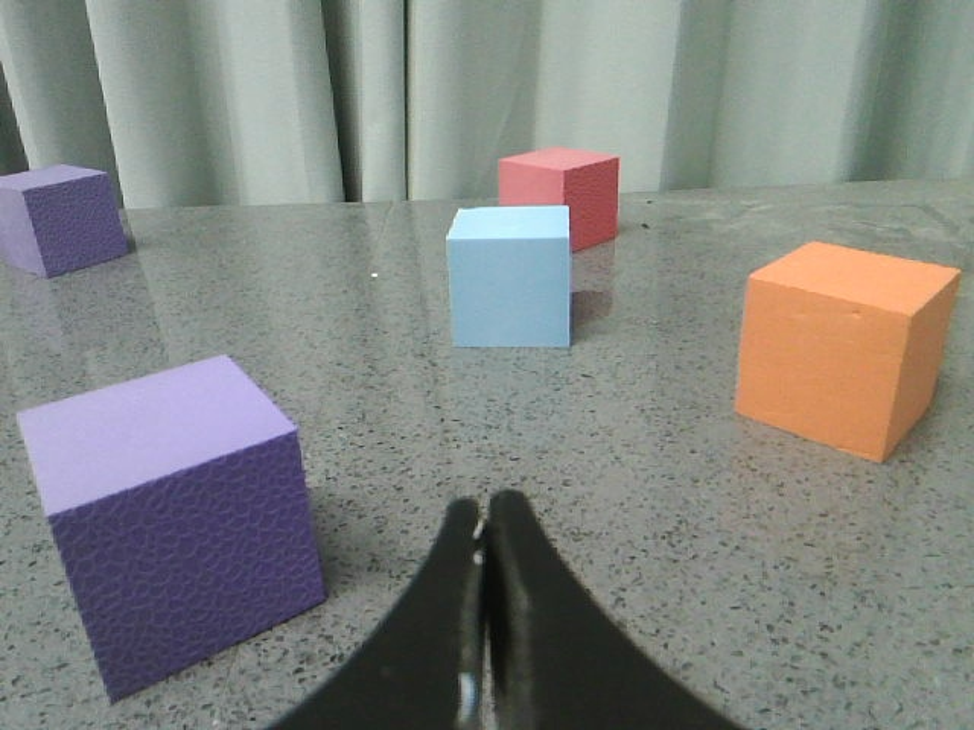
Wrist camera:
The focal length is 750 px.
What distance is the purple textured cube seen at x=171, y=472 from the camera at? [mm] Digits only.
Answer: 186
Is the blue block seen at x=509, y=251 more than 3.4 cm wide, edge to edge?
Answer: Yes.
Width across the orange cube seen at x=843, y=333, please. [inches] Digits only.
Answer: 3
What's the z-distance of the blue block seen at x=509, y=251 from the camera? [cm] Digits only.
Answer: 37
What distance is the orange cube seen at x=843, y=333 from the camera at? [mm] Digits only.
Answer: 275
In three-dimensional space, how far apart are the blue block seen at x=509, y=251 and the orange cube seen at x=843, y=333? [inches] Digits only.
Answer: 6
